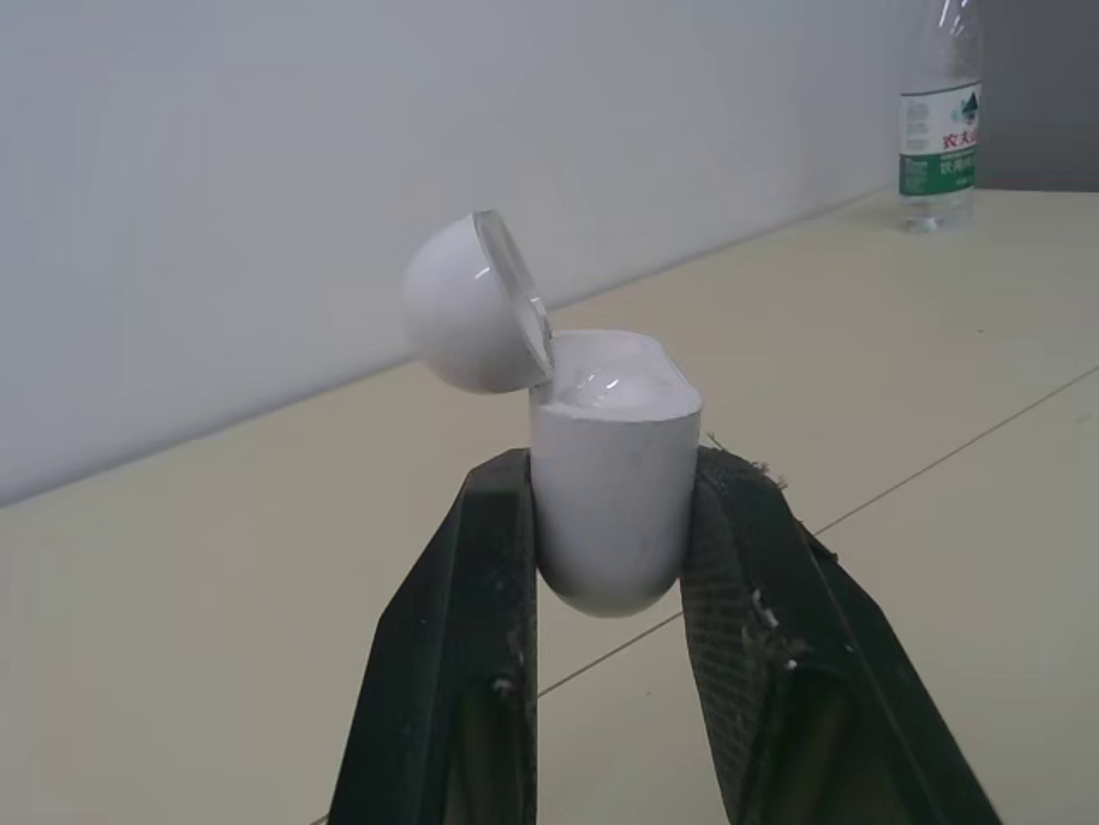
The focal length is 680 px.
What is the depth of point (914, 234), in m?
0.670
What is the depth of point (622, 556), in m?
0.079
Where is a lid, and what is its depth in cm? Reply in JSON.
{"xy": [474, 313], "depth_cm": 7.4}
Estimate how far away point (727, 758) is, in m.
0.070
